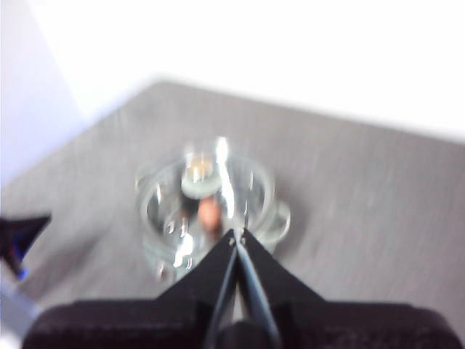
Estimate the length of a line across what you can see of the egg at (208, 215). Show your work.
Real span ~ 4.0 cm
Edge pixels: (197, 215), (220, 215)
Span in pixels = 220 - 197 = 23 px
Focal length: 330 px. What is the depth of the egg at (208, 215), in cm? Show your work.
Distance = focal length * real span / span in pixels = 330 * 4.0 / 23 = 57.4 cm
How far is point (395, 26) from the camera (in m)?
0.69
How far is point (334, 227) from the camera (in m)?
0.64
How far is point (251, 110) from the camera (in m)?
0.94
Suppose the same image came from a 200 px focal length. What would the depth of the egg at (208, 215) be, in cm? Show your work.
Distance = focal length * real span / span in pixels = 200 * 4.0 / 23 = 34.8 cm
